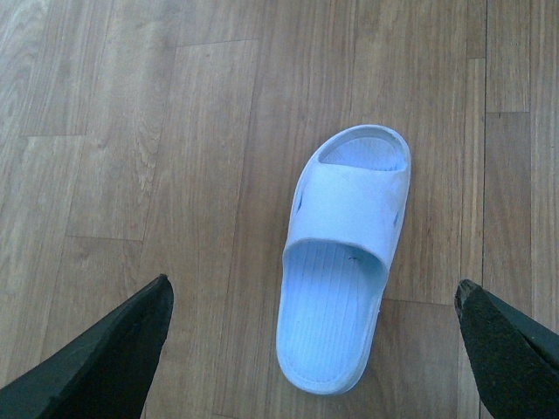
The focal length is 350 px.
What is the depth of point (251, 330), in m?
0.328
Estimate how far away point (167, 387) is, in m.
0.337
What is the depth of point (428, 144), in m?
0.315
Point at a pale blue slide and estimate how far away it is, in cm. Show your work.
Location: (315, 288)
Edge pixels: (312, 392), (365, 125)
Span in pixels = √((365 − 312)² + (392 − 125)²) = 272 px
Physical span ≈ 23.2 cm
Depth = focal length × physical span / span in pixels = 350 × 23.2 / 272 = 29.9 cm
